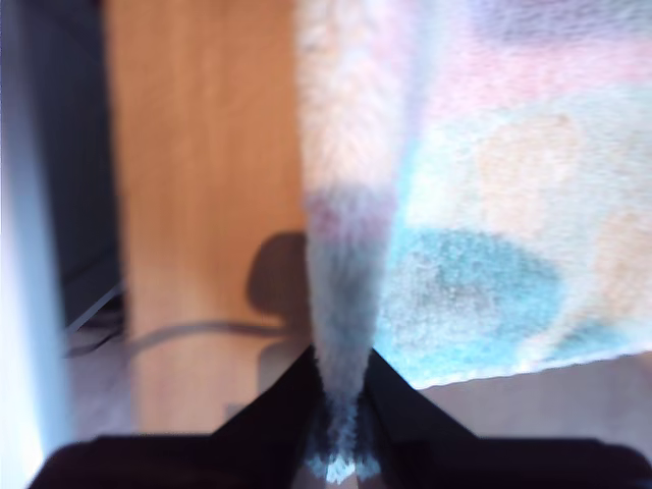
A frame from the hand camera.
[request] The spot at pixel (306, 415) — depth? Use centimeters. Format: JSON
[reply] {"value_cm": 8.5}
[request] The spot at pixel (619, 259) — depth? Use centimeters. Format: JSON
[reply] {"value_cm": 14.1}
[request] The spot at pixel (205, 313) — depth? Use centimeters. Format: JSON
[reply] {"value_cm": 14.3}
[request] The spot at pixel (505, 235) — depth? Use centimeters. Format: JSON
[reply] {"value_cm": 13.8}
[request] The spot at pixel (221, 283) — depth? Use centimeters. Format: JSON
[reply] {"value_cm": 14.2}
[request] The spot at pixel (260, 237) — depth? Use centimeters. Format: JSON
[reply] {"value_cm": 14.1}
